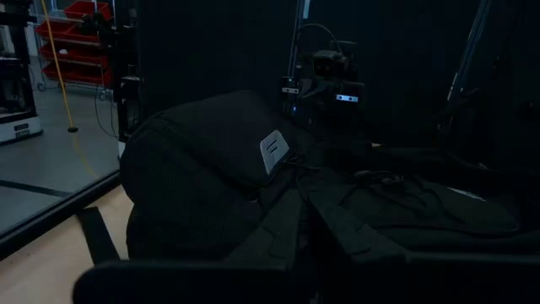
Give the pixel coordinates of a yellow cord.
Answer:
[63,91]

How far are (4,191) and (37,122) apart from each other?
1.353 metres

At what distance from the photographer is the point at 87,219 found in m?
0.378

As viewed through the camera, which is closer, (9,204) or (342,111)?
(342,111)

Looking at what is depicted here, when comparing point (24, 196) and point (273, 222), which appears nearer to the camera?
point (273, 222)

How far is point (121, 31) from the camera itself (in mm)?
2084

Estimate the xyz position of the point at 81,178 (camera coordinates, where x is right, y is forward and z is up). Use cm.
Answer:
(-156.3, 221.7, -19.5)

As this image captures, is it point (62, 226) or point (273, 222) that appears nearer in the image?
point (273, 222)

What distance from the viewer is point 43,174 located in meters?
2.209

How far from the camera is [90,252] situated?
325mm

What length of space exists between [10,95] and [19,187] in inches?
55.69

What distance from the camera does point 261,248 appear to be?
62 millimetres

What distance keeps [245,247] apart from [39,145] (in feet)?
11.566

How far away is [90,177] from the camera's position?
2246 millimetres

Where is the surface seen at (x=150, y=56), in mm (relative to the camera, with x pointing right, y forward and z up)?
(-601, 1343, 488)

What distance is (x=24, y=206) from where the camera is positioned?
1811 mm

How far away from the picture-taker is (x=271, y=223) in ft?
0.247

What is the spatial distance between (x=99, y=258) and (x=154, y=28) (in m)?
1.275
